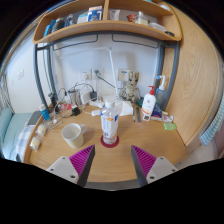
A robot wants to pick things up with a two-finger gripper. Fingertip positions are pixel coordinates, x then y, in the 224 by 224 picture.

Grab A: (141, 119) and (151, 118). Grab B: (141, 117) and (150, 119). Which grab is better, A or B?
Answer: B

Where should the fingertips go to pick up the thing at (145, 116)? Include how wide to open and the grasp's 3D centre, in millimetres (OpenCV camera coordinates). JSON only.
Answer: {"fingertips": [[141, 116], [151, 120]], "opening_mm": 63, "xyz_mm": [202, 42, 496]}

